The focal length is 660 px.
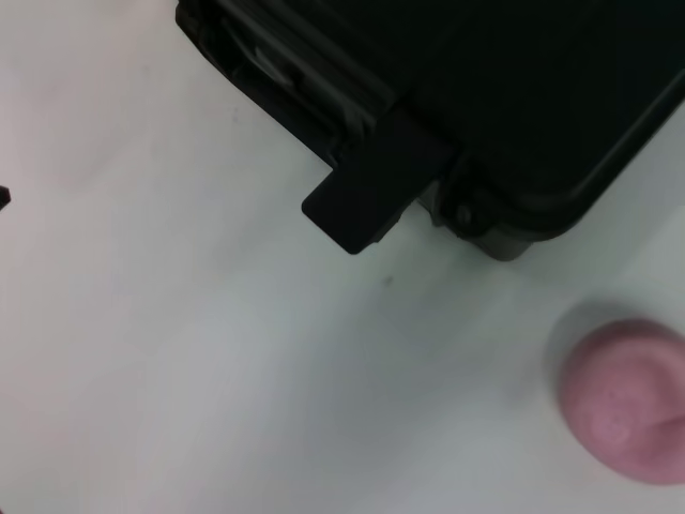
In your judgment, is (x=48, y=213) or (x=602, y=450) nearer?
(x=602, y=450)

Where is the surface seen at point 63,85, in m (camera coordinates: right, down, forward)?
(-0.135, -0.086, 0.347)

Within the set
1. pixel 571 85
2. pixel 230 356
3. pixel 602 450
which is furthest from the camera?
pixel 230 356

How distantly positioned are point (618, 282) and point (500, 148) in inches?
5.25

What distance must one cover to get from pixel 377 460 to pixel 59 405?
0.516 feet

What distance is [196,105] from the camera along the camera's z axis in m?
0.34

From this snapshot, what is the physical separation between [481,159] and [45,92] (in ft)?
0.79

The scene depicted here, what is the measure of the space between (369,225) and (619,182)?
16.5cm

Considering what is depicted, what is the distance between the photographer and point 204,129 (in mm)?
336

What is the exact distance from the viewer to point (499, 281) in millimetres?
316

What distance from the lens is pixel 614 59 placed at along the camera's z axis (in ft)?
0.71

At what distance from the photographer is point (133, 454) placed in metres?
0.32

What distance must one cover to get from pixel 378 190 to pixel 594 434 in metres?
0.15

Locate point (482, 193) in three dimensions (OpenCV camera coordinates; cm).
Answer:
(5.3, -1.9, 22.5)

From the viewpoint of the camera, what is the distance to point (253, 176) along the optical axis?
0.33m

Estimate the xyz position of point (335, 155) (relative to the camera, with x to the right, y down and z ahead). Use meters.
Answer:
(0.005, -0.041, 0.286)

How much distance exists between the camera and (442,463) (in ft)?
1.02

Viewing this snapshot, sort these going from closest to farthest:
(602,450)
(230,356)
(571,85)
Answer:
1. (571,85)
2. (602,450)
3. (230,356)

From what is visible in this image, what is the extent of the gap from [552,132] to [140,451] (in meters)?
0.24

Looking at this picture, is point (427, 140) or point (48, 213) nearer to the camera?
point (427, 140)

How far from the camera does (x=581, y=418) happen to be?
0.929 feet

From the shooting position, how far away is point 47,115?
1.134 ft

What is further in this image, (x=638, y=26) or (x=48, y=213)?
(x=48, y=213)
